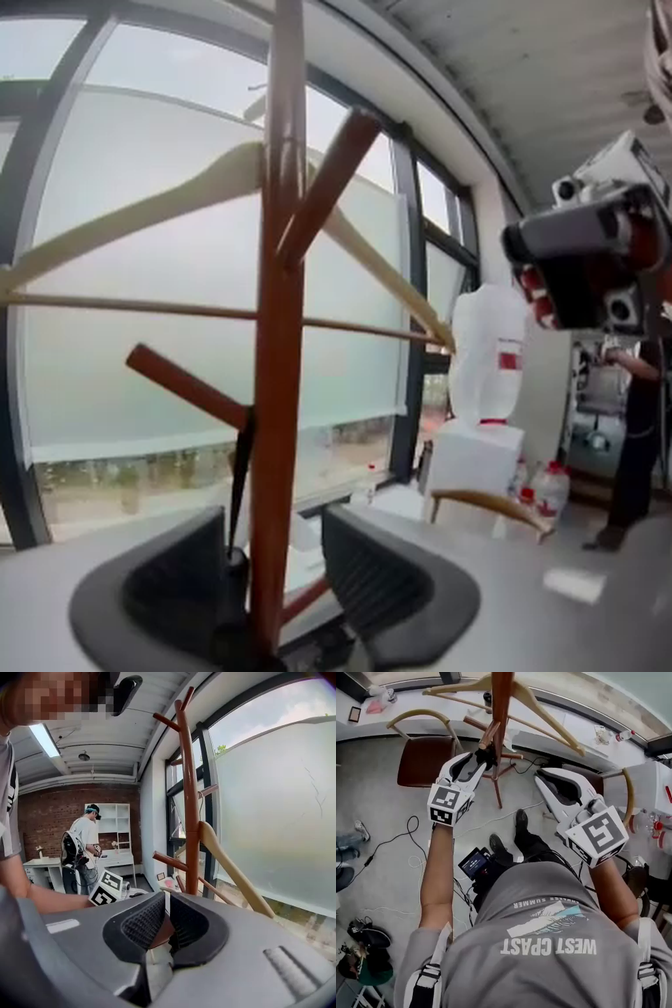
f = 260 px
The distance separating the slanting peg at (186, 389) and the coat stand at (275, 349) is roughly 0.061 m.
When the slanting peg at (186, 389) and the surface at (222, 372) are compared by camera distance, the farther is the surface at (222, 372).
Looking at the surface at (150, 400) and the coat stand at (275, 349), what sits nearer the lens is the coat stand at (275, 349).
